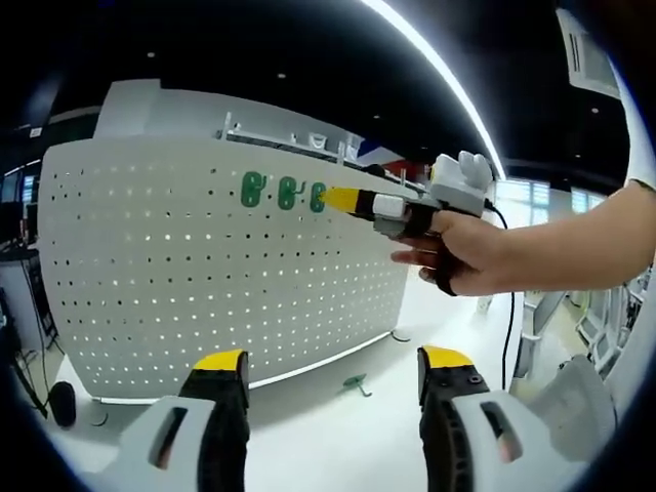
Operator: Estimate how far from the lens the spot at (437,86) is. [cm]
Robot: approximately 192.1 centimeters
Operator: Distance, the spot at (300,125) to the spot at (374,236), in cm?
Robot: approximately 304.7 centimeters
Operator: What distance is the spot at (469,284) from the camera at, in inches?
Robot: approximately 7.3 inches
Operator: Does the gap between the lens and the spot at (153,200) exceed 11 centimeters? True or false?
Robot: true
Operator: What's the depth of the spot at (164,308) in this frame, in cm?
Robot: approximately 20.1 centimeters
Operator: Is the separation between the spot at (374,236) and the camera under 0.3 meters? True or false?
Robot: false
